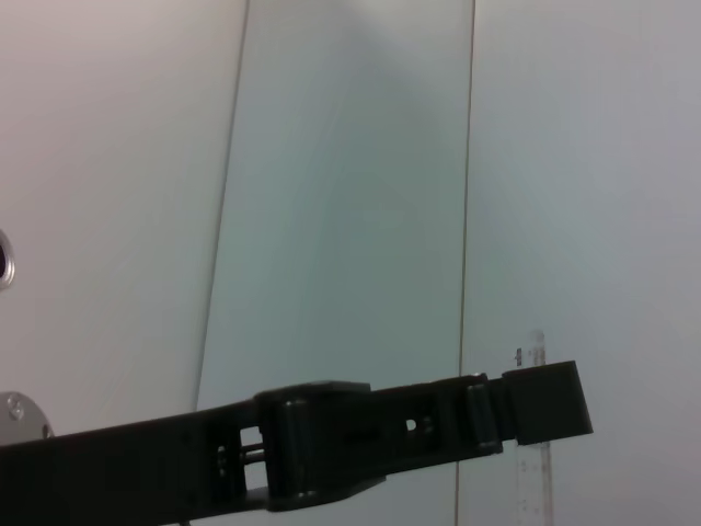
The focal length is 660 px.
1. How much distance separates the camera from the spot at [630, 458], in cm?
44.8
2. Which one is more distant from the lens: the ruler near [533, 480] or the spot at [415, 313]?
spot at [415, 313]
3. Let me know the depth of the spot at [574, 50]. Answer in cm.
56.8
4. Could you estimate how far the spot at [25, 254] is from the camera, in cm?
73.6
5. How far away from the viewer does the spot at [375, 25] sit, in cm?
76.5
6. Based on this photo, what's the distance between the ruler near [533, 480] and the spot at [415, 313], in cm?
18.4
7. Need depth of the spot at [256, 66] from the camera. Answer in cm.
93.8
